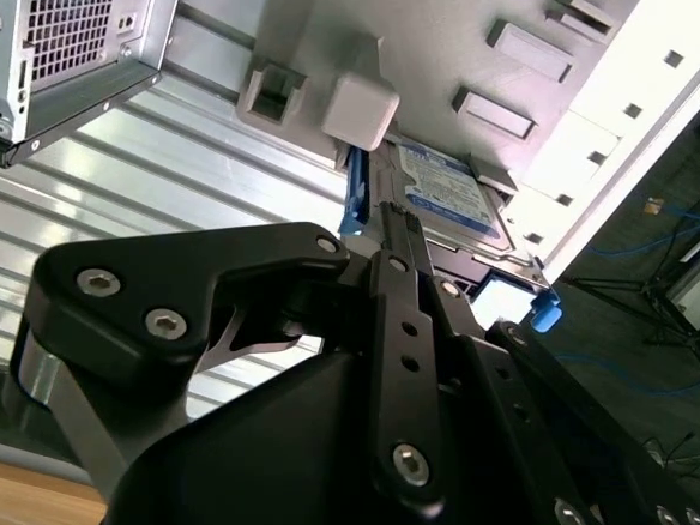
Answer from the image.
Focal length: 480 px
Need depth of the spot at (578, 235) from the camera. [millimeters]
396 millimeters
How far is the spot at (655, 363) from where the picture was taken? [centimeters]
152.9 centimeters
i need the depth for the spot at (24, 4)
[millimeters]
163 millimeters
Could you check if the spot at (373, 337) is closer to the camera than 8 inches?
Yes
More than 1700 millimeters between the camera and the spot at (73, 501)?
No
